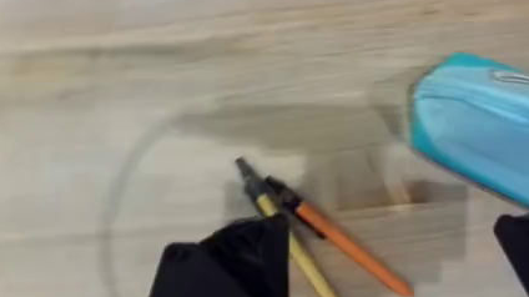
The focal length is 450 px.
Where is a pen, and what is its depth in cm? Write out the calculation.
Position in the image: (296, 205)
Endpoints: (266, 181), (412, 294)
Apparent size = √((412 - 266)² + (294 - 181)²) = 185 px
Physical size ≈ 14.3 cm
Depth = focal length × physical size / apparent size = 450 × 14.3 / 185 = 34.8 cm
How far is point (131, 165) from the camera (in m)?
0.347
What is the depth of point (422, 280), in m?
0.359
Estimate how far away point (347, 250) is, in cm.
34.8
